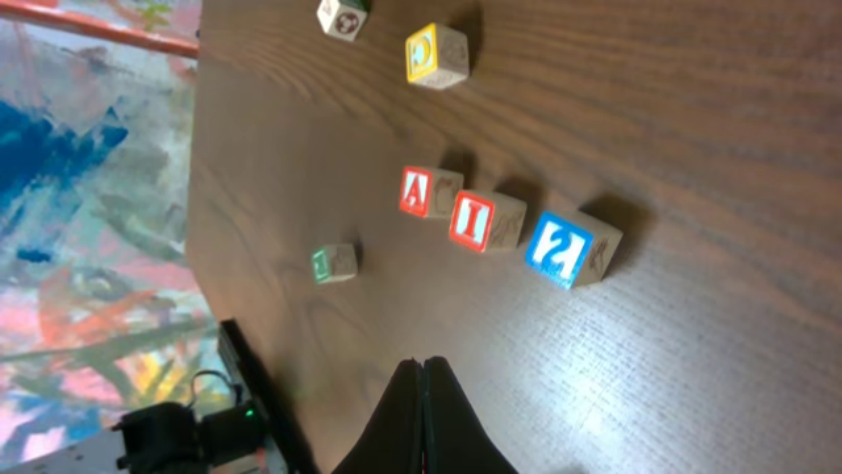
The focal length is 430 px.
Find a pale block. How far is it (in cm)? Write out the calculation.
Location: (430, 184)
Edge pixels: (428, 218), (434, 168)
Apparent size = √((434 − 428)² + (218 − 168)²) = 50 px
Actual size ≈ 3.2 cm
Distance from the camera = focal length × actual size ÷ apparent size = 430 × 3.2 ÷ 50 = 27.5 cm
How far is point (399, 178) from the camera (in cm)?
34.7
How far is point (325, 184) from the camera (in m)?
0.441
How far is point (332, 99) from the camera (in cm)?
42.5
